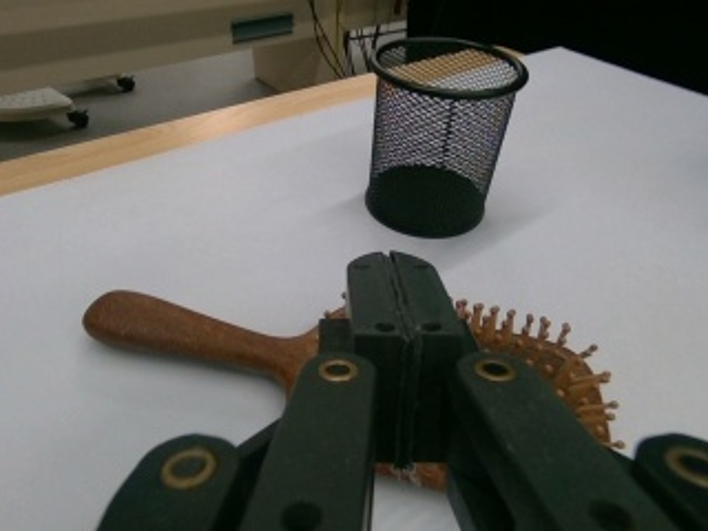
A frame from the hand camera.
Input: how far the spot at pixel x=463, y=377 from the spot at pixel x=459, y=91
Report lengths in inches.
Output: 8.3
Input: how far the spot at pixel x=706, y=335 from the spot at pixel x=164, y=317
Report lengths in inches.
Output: 11.0
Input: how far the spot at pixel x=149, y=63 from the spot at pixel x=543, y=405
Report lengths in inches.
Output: 58.9
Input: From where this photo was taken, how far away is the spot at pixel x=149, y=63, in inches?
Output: 51.5
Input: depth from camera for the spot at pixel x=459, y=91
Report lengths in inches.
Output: 9.7
